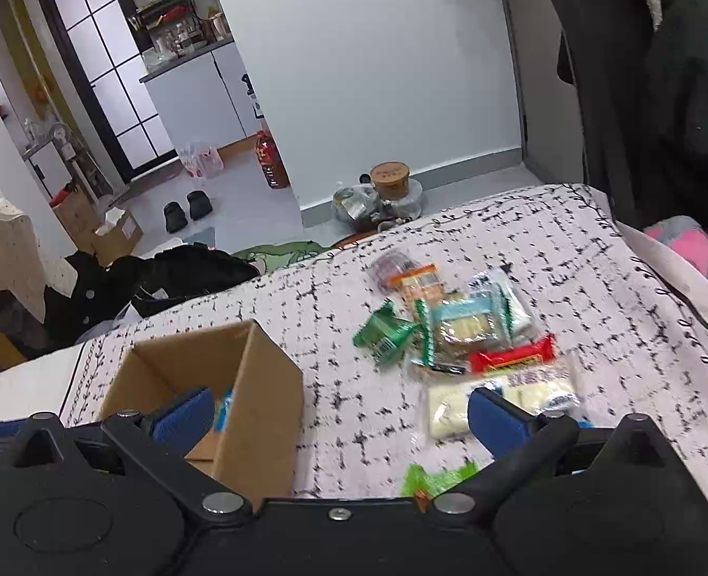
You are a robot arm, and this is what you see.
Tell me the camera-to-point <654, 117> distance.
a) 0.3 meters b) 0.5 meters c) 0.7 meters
a
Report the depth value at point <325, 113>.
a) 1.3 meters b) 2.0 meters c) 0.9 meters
a
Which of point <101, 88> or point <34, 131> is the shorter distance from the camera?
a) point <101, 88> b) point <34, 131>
b
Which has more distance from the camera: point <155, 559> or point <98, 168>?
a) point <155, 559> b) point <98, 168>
b
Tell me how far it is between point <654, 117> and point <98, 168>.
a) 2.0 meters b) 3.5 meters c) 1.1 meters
b
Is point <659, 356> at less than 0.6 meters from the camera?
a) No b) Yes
b
